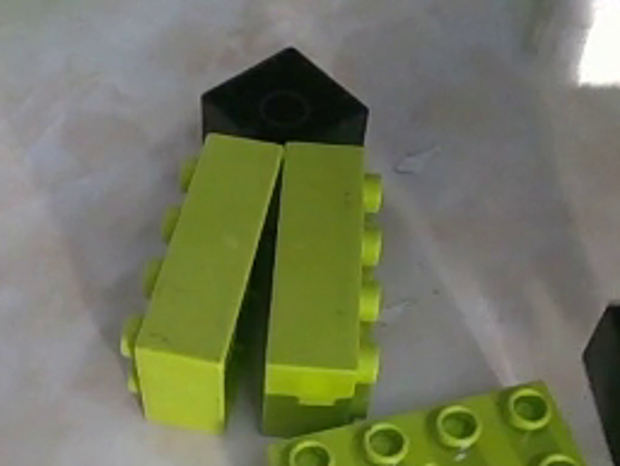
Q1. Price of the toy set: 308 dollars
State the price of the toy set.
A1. 308 dollars

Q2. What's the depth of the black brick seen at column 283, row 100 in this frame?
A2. 255 mm

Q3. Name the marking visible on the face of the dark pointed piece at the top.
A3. A faint round ring

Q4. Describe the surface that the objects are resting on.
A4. A pale grey, mottled surface

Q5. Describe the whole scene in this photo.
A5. Two lime green toy building bricks lie on their sides next to each other, with a dark pointed piece behind them. Another lime green brick sits studs-up at the bottom, and part of a dark object shows at the right edge. They rest on a pale, mottled surface with a bright patch in the top right corner.

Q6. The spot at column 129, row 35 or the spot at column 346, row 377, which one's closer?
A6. the spot at column 346, row 377

